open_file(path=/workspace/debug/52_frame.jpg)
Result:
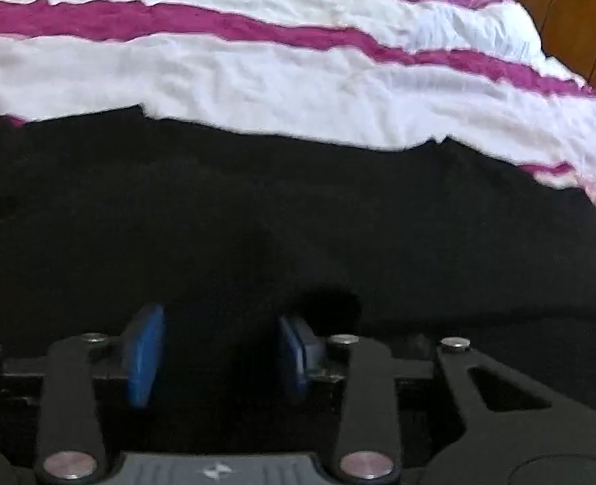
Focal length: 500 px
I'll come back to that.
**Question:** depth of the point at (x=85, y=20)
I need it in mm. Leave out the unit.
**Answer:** 508

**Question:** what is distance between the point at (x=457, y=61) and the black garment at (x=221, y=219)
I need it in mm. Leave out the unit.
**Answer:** 577

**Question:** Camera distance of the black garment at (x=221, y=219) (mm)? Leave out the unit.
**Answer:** 197

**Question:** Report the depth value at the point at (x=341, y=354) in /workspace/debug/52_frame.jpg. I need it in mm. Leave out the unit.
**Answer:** 108

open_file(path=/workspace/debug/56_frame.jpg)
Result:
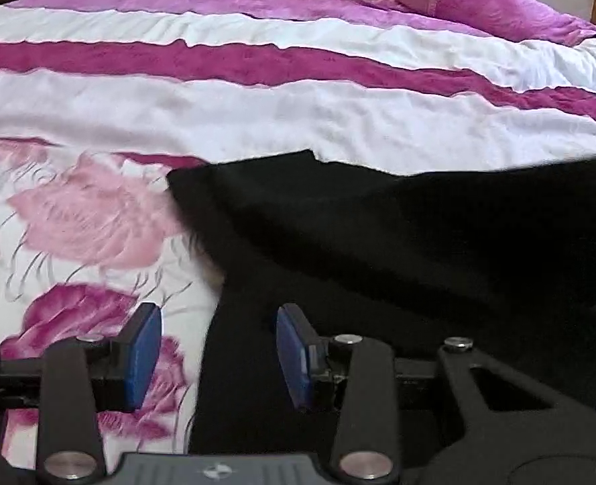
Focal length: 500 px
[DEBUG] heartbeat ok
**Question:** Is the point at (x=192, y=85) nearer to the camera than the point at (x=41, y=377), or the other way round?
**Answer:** point at (x=41, y=377)

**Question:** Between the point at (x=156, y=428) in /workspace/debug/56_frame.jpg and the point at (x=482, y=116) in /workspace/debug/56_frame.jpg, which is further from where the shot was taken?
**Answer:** point at (x=482, y=116) in /workspace/debug/56_frame.jpg

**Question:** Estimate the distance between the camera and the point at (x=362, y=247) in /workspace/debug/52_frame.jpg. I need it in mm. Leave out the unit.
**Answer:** 259

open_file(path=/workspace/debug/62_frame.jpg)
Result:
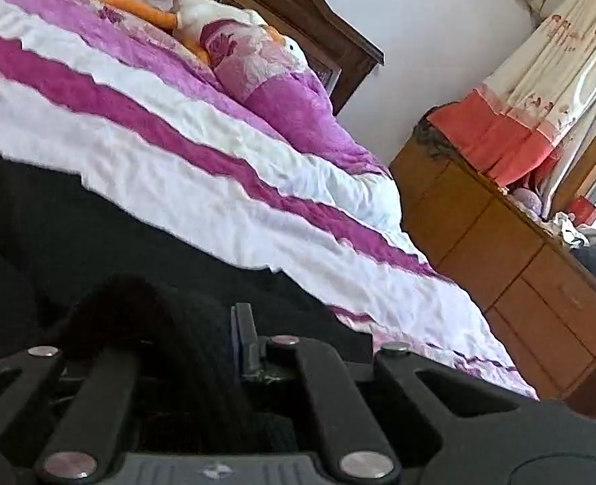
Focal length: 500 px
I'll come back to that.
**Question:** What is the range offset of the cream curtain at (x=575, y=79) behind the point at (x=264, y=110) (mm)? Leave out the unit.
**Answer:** 919

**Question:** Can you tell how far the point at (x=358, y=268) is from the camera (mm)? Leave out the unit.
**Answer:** 781

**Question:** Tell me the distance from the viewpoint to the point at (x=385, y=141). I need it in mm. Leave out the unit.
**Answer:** 2803

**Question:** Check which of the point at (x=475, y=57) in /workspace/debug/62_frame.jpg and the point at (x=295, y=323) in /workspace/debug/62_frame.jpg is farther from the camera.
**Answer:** point at (x=475, y=57) in /workspace/debug/62_frame.jpg

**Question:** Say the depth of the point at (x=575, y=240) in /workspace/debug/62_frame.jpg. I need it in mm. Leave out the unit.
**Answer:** 1974

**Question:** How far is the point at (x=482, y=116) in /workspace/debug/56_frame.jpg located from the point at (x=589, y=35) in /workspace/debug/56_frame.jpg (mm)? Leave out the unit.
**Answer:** 682

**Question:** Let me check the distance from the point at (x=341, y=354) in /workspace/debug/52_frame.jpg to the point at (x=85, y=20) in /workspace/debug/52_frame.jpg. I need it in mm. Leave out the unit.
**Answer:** 553

